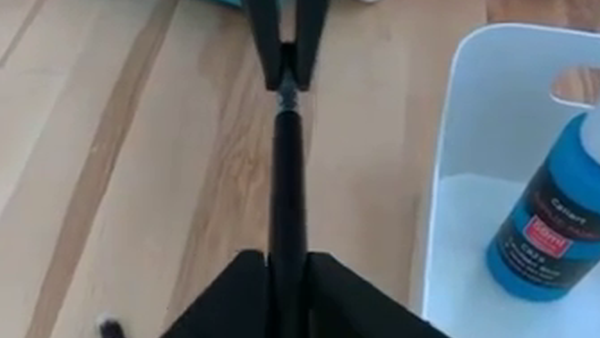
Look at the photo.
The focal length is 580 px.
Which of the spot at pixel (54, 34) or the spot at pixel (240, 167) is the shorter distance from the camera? spot at pixel (240, 167)
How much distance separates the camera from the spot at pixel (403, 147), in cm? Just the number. 28.5
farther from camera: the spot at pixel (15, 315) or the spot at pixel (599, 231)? spot at pixel (15, 315)
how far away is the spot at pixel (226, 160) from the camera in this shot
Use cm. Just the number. 27.5
